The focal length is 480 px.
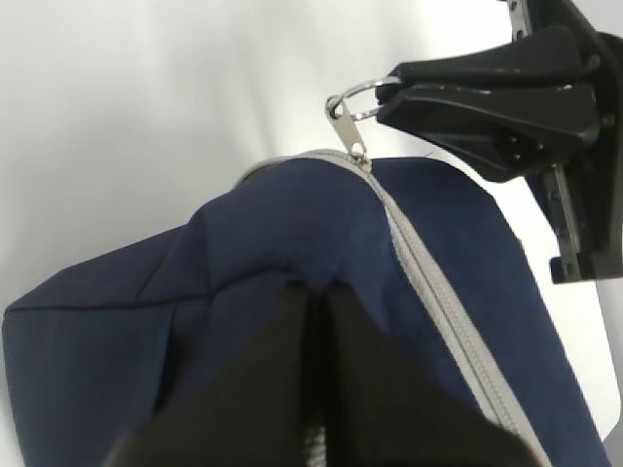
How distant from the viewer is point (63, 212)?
0.907 ft

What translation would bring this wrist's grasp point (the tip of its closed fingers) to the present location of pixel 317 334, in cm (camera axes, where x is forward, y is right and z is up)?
(-1.3, -0.1, 0.6)

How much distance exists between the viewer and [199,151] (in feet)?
1.088

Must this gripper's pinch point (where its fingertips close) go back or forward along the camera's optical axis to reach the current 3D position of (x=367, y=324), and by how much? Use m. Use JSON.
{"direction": "back", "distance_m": 0.025}

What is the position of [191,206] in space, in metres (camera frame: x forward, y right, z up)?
(0.323, -0.081, 0.007)

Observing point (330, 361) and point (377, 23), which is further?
point (377, 23)

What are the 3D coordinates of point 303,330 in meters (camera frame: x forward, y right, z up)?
(0.094, -0.002, -0.022)

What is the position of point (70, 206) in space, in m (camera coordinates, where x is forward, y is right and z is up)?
(0.279, -0.139, 0.006)

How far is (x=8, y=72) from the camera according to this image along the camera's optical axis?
267mm

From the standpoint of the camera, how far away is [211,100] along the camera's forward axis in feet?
1.123

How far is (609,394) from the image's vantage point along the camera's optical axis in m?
0.633

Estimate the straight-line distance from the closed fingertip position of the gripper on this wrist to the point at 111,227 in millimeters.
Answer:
212

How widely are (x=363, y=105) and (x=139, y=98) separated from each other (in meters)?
0.193

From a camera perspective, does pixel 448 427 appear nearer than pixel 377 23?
Yes

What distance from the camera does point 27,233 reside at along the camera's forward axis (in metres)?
0.266

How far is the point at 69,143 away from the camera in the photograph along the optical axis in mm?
283

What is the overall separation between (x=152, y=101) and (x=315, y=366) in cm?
25.6

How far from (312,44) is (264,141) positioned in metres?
0.105

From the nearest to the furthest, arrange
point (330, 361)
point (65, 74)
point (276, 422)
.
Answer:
point (276, 422) < point (330, 361) < point (65, 74)

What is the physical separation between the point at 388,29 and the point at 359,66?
0.200ft

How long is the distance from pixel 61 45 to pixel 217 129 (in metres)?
0.106

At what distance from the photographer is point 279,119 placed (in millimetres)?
375

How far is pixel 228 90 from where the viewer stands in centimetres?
35.1

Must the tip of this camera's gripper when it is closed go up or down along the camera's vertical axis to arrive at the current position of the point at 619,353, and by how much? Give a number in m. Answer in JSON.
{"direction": "down", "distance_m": 0.157}

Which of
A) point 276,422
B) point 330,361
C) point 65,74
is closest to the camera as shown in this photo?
point 276,422

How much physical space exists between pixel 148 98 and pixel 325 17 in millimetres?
185
